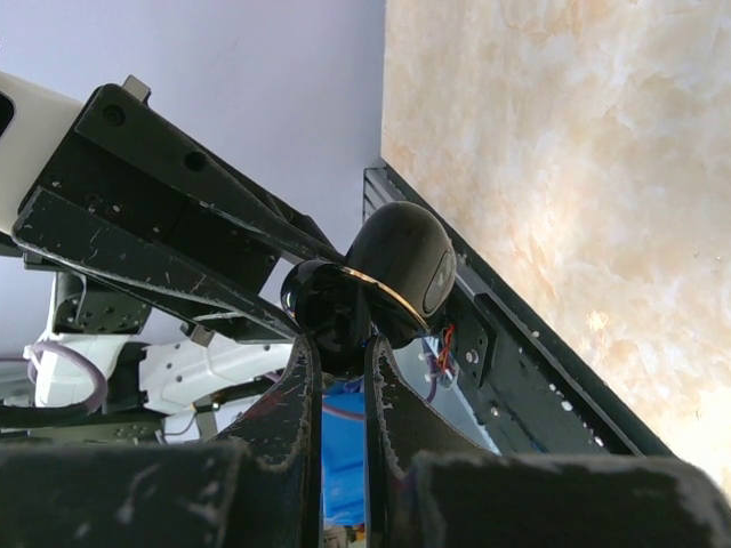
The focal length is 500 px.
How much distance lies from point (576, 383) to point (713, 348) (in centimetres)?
11.9

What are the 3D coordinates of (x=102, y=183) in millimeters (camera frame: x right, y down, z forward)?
(-101, -35, 189)

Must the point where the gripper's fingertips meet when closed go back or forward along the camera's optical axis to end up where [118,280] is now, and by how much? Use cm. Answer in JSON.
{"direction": "forward", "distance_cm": 3.0}

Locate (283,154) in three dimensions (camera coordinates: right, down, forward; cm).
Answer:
(-12.0, -17.4, 72.4)

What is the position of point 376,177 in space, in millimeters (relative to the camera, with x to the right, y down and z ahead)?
(16, -142, 729)

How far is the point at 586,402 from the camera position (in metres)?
0.343

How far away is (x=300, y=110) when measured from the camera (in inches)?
27.49

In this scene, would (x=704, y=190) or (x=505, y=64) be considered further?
(x=505, y=64)

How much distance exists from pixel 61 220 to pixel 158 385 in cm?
35.6

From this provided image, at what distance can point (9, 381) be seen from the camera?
29.81 inches

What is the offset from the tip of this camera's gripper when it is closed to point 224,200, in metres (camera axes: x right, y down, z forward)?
(-0.047, -0.049, 0.033)

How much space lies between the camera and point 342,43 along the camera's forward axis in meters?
0.668

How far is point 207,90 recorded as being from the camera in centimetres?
65.0

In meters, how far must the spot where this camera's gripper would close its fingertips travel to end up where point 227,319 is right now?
0.085

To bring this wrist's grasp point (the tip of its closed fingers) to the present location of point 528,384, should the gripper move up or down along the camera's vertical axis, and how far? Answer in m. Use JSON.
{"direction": "down", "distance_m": 0.069}

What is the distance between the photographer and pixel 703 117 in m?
0.231

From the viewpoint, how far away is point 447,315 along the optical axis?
20.63 inches

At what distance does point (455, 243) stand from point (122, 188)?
369mm

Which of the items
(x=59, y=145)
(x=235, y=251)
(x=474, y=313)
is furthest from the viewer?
(x=474, y=313)

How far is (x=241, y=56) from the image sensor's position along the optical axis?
64.1cm

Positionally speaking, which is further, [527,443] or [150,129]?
[527,443]

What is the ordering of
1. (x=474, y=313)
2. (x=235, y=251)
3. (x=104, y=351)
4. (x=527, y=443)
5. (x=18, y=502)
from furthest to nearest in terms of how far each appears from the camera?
(x=474, y=313) > (x=527, y=443) > (x=104, y=351) > (x=235, y=251) > (x=18, y=502)

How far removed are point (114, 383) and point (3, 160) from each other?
0.363 m

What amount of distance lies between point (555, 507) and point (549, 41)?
357 mm

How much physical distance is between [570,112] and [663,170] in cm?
8.3

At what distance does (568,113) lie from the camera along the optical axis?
0.320 meters
